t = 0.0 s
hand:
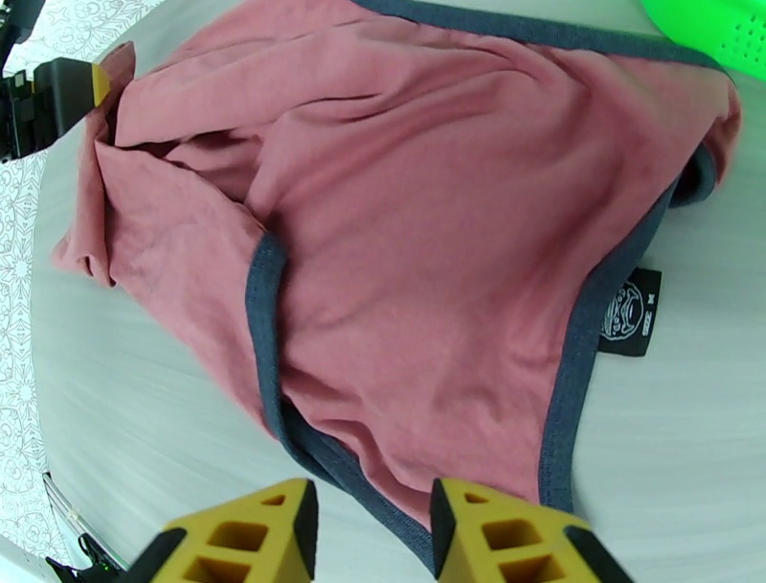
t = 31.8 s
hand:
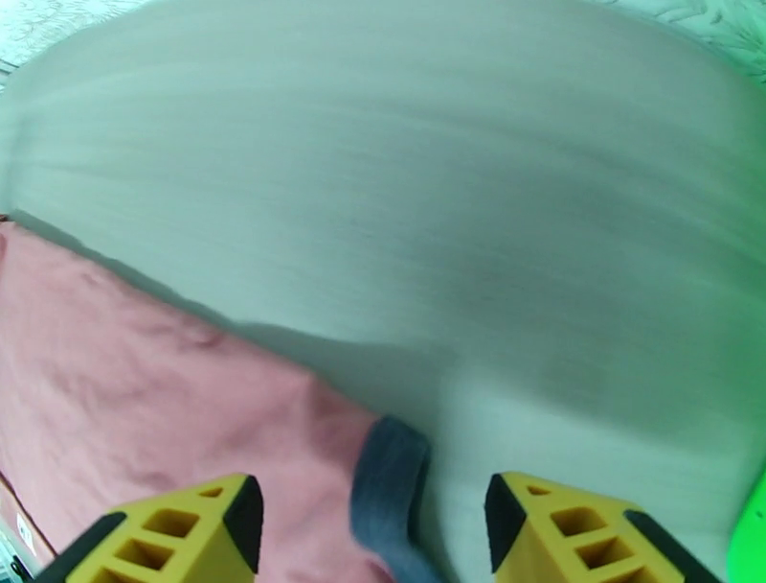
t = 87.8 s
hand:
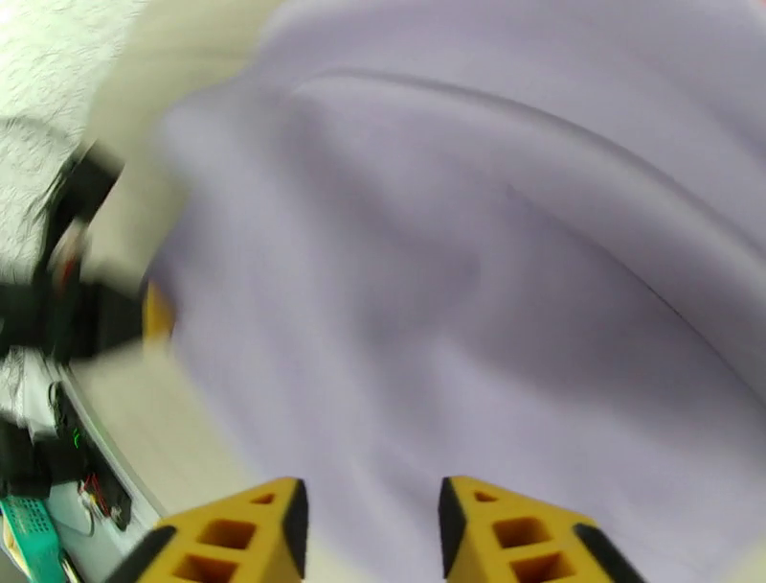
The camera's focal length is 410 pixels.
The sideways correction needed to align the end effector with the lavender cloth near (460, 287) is 1.3 inches right.
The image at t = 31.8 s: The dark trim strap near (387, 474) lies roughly 1.3 inches from the fingertips.
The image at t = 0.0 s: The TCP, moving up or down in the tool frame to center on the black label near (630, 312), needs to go 0.4 inches up.
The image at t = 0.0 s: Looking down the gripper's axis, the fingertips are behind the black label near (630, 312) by 2.8 inches.
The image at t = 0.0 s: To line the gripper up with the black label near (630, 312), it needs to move 4.1 inches right.
